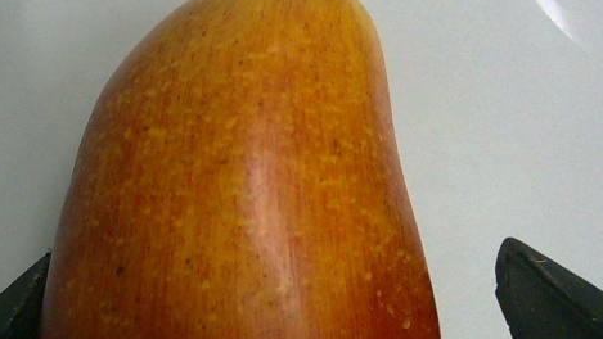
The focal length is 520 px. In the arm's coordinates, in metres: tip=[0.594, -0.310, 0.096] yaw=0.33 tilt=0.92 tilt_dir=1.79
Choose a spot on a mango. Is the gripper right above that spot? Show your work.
Mango: at (247, 248)
Going straight down, the gripper lands at: (278, 272)
Error right in the picture: about -0.012 m
Error up in the picture: about -0.003 m
Picture right, in the arm's axes = (cos(yaw), sin(yaw)) = (cos(0.33), sin(0.33)) = (0.946, 0.324)
Picture up, in the arm's axes = (-sin(yaw), cos(yaw)) = (-0.324, 0.946)
Move = error right * picture right + error up * picture up = -0.012 * (0.946, 0.324) + (-0.003) * (-0.324, 0.946) = (-0.010, -0.007) m
New position = tip + move = (0.594, -0.310) + (-0.010, -0.007) = (0.584, -0.317) m
Length of the move = sqrt((-0.010)^2 + (-0.007)^2) = 0.012 m
Lined up (within 0.02 m)? 0.012 < 0.02, so yes
